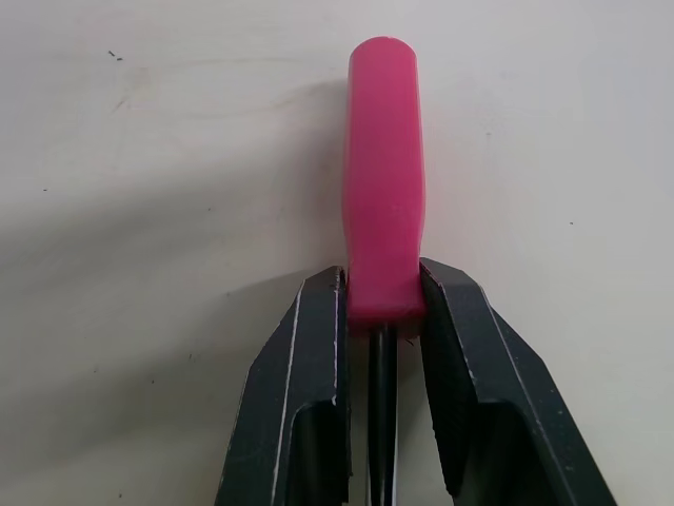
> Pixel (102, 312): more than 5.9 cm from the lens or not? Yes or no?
yes
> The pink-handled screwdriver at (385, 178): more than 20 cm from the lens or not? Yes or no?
no
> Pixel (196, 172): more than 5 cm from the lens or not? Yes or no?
yes
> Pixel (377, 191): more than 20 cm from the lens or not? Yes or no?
no
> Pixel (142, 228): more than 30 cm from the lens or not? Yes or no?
no
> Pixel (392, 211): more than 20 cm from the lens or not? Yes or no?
no
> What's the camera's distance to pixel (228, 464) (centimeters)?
5.3 cm
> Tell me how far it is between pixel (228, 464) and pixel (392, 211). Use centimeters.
6.0 cm
